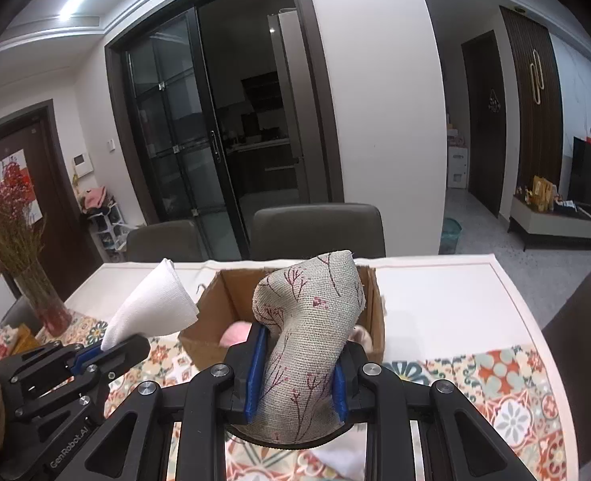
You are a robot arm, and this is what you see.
camera distance: the spot at (x=387, y=392) less than the spot at (x=405, y=113)?
yes
distance from the spot at (x=231, y=274) to the spot at (x=130, y=239), in metres?
0.691
Range to the spot at (x=170, y=377), in metres?
0.360
Measure how far the spot at (x=405, y=113) and the spot at (x=170, y=377) are from each other. In metres, please.
1.367
What's the depth to the spot at (x=231, y=274), in metres?
0.371
